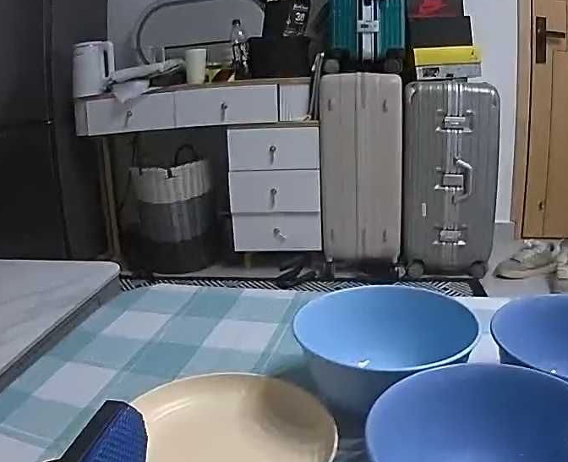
What's the distance to the surface at 340,11 from the camera position? Roughly is fine. Reply in plain English.
=> Judging by eye, the surface at 340,11 is 175 centimeters from the camera.
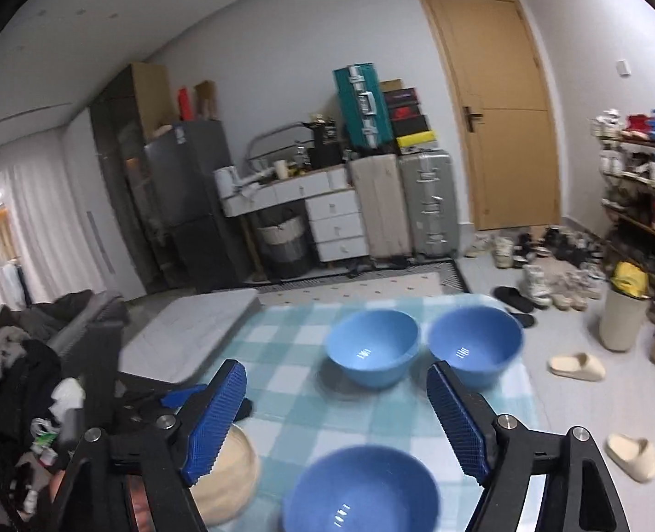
What's the distance to the surface at 419,419 from the camera position? Roughly is fine. Reply in plain English.
=> Judging by eye, the surface at 419,419 is 38 centimeters from the camera.
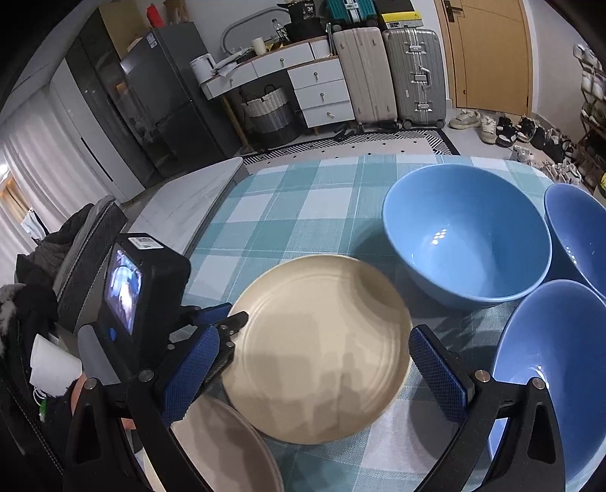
What's the distance to the surface at 483,221 from the camera position? Roughly is fine. Reply in plain English.
=> Judging by eye, the surface at 483,221 is 21 centimeters from the camera.
